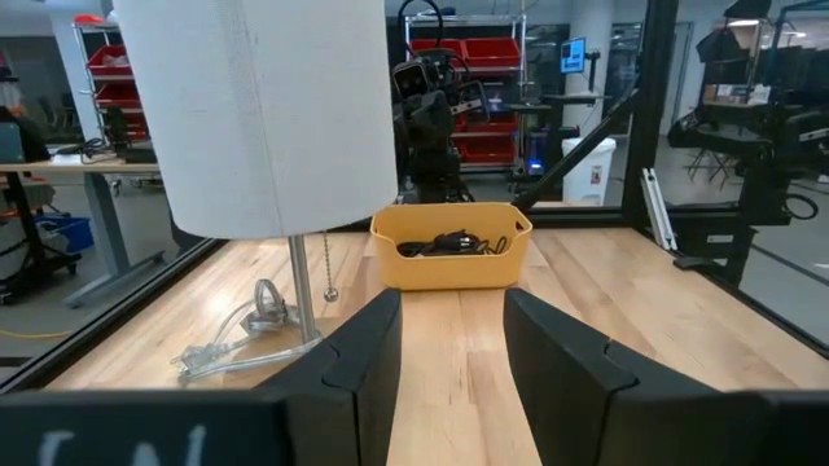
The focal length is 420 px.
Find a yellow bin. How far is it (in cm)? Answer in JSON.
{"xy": [490, 220], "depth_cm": 63.1}
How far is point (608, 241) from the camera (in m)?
0.705
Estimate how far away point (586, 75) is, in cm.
438.6
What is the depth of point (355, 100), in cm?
24.2
